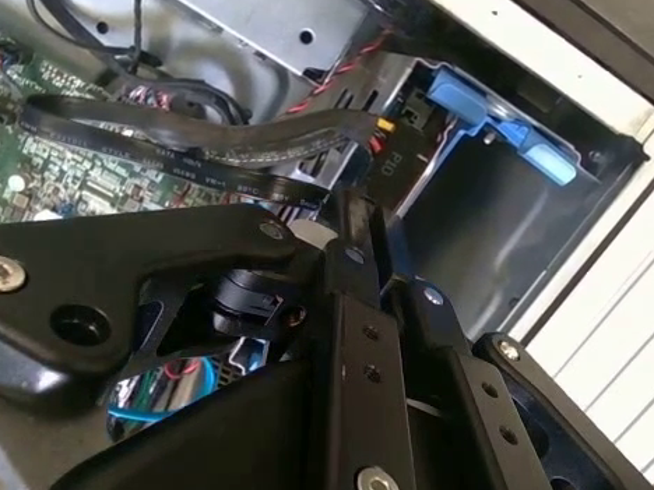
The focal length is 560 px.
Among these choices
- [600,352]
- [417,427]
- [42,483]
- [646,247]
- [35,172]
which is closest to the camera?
[42,483]

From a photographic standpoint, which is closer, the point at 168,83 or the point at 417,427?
the point at 417,427

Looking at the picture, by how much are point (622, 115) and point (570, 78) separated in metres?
0.018

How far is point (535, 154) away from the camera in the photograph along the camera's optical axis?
15.4 centimetres

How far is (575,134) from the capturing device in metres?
0.157

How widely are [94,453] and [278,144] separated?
3.83 inches

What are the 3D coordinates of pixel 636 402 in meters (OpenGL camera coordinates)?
(0.217, -0.111, -0.379)

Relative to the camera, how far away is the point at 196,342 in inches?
4.54

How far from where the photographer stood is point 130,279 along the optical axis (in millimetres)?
84

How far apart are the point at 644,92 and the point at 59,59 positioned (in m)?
0.265

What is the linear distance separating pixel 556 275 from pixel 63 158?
24.9cm

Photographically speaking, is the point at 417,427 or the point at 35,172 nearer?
the point at 417,427

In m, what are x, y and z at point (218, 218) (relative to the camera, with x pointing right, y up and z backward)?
(-0.022, 0.005, -0.115)

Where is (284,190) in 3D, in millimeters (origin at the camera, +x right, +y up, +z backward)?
(-12, 16, -160)

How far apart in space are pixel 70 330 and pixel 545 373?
0.304ft

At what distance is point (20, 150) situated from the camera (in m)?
0.289

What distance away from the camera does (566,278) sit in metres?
0.162

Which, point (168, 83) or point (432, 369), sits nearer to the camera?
point (432, 369)

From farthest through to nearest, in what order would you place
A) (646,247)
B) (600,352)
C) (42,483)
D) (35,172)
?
(600,352), (646,247), (35,172), (42,483)

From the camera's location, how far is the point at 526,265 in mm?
182

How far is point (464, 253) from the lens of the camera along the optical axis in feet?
0.736

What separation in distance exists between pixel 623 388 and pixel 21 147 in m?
0.402

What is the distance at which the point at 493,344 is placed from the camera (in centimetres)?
12.1
